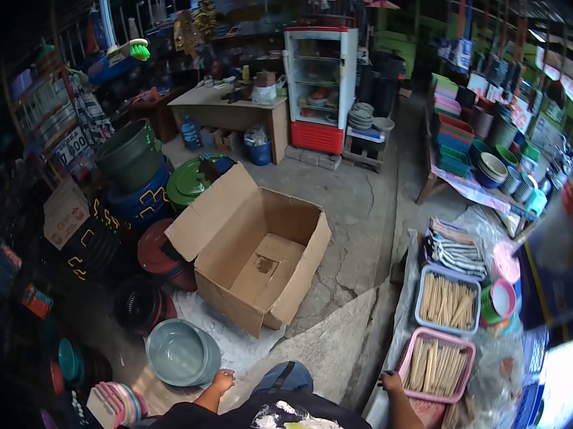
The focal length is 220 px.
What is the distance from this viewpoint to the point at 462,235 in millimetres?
939

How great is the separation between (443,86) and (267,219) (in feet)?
8.16

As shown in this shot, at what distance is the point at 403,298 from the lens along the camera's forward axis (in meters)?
1.02

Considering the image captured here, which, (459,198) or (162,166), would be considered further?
(459,198)

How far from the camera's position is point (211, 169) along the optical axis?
1357 mm

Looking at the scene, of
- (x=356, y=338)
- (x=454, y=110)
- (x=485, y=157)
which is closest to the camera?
(x=356, y=338)

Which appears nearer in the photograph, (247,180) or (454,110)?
(247,180)

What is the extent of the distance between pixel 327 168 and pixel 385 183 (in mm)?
633

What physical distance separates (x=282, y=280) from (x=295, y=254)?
0.22 meters

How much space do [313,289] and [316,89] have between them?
5.976ft

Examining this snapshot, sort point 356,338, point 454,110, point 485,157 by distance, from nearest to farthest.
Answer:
1. point 356,338
2. point 485,157
3. point 454,110

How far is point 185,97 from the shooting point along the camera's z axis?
2.10m

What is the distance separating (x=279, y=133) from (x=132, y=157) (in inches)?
57.88

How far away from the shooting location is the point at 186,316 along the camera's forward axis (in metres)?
1.32

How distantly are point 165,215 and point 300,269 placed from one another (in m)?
1.00

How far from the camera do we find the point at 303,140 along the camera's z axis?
2.20 m

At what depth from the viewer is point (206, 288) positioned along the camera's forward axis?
3.502 ft

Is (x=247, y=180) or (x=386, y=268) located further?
(x=386, y=268)

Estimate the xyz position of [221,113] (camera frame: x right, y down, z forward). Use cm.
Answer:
(-71.2, -110.2, 215.4)

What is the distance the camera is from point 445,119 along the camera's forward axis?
4.914ft

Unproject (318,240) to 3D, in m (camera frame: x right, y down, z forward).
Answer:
(0.172, 0.142, 1.193)

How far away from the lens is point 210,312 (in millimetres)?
1351

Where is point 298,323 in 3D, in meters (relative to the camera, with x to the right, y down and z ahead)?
(0.076, 0.728, 1.350)
